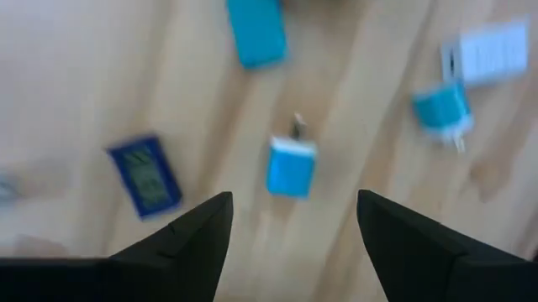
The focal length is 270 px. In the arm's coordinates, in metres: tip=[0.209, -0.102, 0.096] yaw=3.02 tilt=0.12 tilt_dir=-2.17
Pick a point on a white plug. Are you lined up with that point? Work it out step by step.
White plug: at (484, 58)
Where the gripper would land: (280, 153)
Offset right in the image ≈ 0.145 m
Offset up in the image ≈ 0.064 m
Image right, in the arm's axes = (cos(yaw), sin(yaw)) = (cos(3.02), sin(3.02)) = (-0.993, 0.121)
Image up, in the arm's axes = (-sin(yaw), cos(yaw)) = (-0.121, -0.993)
Move = offset right × image right + offset up × image up = 0.145 × (-0.993, 0.121) + 0.064 × (-0.121, -0.993) = (-0.152, -0.046) m
Target = tip + move = (0.209, -0.102) + (-0.152, -0.046) = (0.057, -0.148) m
Length of the move = √((-0.152)² + (-0.046)²) = 0.159 m
Lined up (within 0.02 m)? 0.159 ≥ 0.02, so no
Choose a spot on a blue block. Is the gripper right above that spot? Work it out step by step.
Blue block: at (292, 156)
Where the gripper would land: (280, 153)
Offset right in the image ≈ 0.008 m
Offset up in the image ≈ -0.002 m
Image right, in the arm's axes = (cos(yaw), sin(yaw)) = (cos(3.02), sin(3.02)) = (-0.993, 0.121)
Image up, in the arm's axes = (-sin(yaw), cos(yaw)) = (-0.121, -0.993)
Move = offset right × image right + offset up × image up = 0.008 × (-0.993, 0.121) + (-0.002) × (-0.121, -0.993) = (-0.008, 0.003) m
Target = tip + move = (0.209, -0.102) + (-0.008, 0.003) = (0.201, -0.099) m
Length of the move = √((-0.008)² + 0.003²) = 0.009 m
Lined up (within 0.02 m)? 0.009 < 0.02, so yes
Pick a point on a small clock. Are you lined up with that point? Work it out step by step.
Small clock: at (148, 179)
Where the gripper would land: (280, 153)
Offset right in the image ≈ -0.099 m
Offset up in the image ≈ -0.023 m
Image right, in the arm's axes = (cos(yaw), sin(yaw)) = (cos(3.02), sin(3.02)) = (-0.993, 0.121)
Image up, in the arm's axes = (-sin(yaw), cos(yaw)) = (-0.121, -0.993)
Move = offset right × image right + offset up × image up = -0.099 × (-0.993, 0.121) + (-0.023) × (-0.121, -0.993) = (0.101, 0.011) m
Target = tip + move = (0.209, -0.102) + (0.101, 0.011) = (0.310, -0.091) m
Length of the move = √(0.101² + 0.011²) = 0.102 m
Lined up (within 0.02 m)? 0.102 ≥ 0.02, so no
